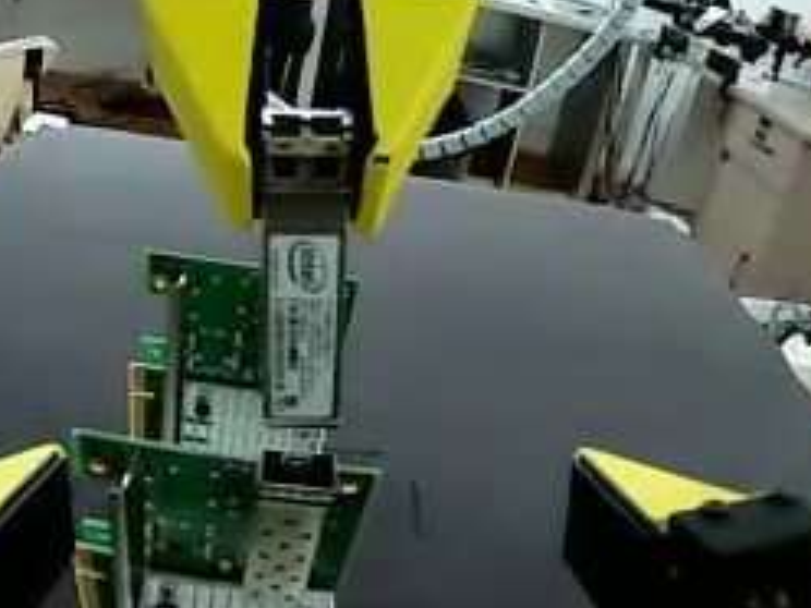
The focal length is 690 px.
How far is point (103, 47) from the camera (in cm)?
297.5
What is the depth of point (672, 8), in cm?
209.3
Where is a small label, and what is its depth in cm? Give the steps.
Position in the image: (302, 357)
Edges: (304, 236), (304, 420)
Size in pixels = 420 − 236 = 184 px
Real size ≈ 3.7 cm
Distance = focal length × real size ÷ size in pixels = 690 × 3.7 ÷ 184 = 13.9 cm
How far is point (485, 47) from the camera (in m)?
2.782
